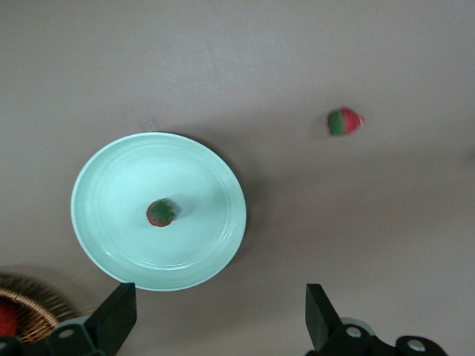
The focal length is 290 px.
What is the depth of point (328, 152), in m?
0.348
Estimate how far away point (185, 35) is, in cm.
30.4
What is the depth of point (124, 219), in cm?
34.9
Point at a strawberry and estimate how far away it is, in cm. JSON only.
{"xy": [160, 214], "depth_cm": 32.6}
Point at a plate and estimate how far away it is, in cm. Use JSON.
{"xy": [142, 168], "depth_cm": 33.4}
